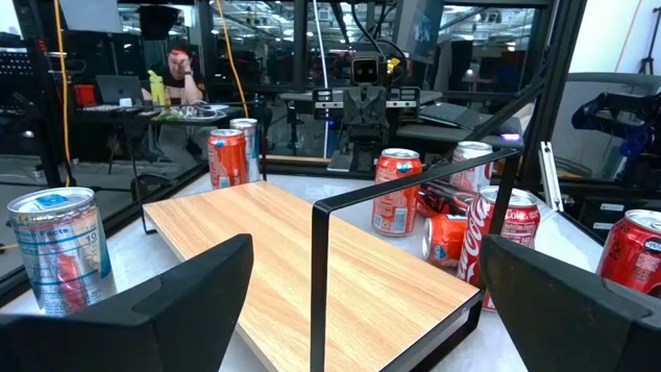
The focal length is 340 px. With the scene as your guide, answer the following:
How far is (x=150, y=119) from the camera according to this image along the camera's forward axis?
6.658 ft

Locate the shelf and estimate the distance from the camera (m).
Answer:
(299, 248), 0.383 m

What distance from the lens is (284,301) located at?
0.966ft

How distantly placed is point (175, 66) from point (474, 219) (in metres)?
2.908

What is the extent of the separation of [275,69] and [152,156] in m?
1.365

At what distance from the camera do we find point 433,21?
1228 mm

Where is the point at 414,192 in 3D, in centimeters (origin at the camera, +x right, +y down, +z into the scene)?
(12.2, 0.9, 48.8)

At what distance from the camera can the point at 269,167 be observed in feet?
2.627

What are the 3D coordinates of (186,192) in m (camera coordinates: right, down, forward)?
(-0.279, 0.012, 0.654)

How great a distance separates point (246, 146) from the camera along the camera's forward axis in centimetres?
62.6

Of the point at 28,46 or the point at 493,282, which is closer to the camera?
the point at 493,282

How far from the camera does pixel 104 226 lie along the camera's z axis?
0.481m

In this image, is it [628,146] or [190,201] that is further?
[628,146]

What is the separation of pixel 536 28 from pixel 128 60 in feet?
12.321

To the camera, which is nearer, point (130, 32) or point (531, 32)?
point (130, 32)

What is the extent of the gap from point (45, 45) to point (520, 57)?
386.5 cm

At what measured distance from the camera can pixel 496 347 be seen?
306 mm

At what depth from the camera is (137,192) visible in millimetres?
616

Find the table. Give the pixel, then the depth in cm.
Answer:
(210, 115), 215.7 cm
